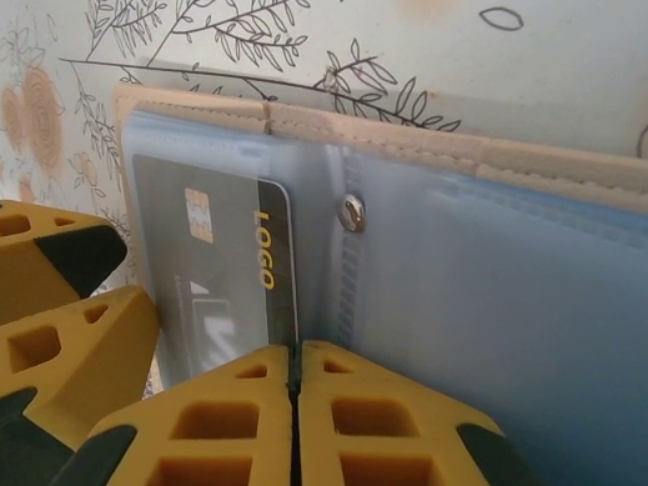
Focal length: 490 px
sideways offset of the dark bluish credit card at (217, 228) from fingertips ... Left by 1.6 cm
EE-frame vertical error the dark bluish credit card at (217, 228) ... Up by 2.1 cm
TCP to the dark bluish credit card at (217, 228) along tool axis ... 1.7 cm
